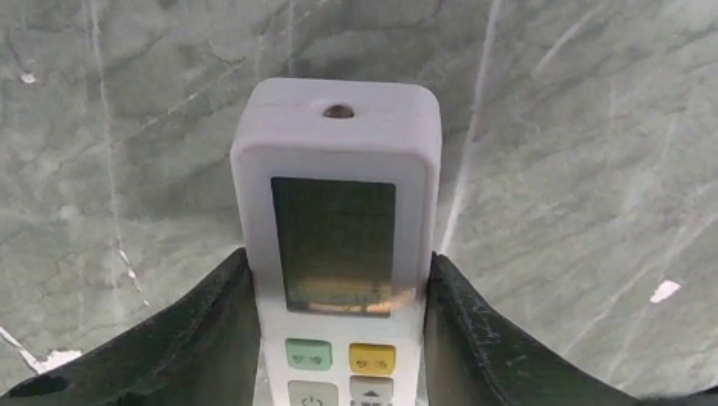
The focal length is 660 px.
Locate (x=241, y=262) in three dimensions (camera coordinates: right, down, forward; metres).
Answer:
(-0.023, 0.012, 0.130)

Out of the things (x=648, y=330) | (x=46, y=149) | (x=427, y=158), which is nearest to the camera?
(x=427, y=158)

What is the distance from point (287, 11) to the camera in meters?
0.123

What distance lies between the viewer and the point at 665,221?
183 millimetres

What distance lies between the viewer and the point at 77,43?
0.120m

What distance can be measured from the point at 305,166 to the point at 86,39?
0.048 m

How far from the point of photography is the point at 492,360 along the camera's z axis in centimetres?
8.6

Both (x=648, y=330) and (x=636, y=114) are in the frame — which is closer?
(x=636, y=114)

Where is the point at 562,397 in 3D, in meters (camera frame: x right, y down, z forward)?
(0.022, 0.021, 0.071)

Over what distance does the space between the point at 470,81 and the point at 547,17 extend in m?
0.020

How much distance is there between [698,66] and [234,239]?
0.379 ft

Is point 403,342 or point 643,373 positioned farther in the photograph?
point 643,373

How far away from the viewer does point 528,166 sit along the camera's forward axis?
0.160 metres

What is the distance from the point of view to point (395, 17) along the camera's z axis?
0.128 m

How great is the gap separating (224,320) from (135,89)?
52 millimetres

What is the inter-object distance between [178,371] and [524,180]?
4.17 inches

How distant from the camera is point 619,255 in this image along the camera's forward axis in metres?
0.188

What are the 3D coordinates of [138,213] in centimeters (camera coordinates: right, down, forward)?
(-4.8, 0.2, 14.6)

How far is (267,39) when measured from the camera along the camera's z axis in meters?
0.126

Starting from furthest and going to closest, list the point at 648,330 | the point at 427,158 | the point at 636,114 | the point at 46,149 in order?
the point at 648,330
the point at 636,114
the point at 46,149
the point at 427,158

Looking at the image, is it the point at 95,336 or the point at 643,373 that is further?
the point at 643,373

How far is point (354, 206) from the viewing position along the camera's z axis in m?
0.114

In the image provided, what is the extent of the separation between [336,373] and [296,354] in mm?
11
